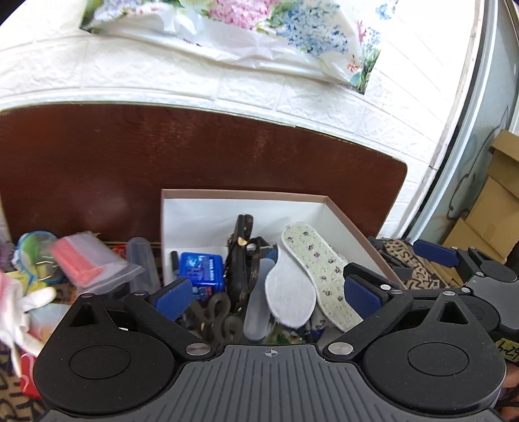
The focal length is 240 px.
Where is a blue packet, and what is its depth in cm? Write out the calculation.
Position in the image: (202, 268)
Endpoints: (179, 276), (223, 276)
Apparent size = 223 - 179 = 44 px
Real size ≈ 5.4 cm
Distance from the camera = focal length · real size / apparent size = 240 · 5.4 / 44 = 29.5 cm
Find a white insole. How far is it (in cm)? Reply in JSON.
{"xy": [288, 296], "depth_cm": 29.9}
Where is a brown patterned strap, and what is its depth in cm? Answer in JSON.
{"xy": [240, 253], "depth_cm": 30.6}
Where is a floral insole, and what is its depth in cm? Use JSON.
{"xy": [311, 256], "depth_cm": 37.3}
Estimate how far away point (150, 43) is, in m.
0.23
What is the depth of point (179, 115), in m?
0.29
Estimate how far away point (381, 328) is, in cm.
6.8
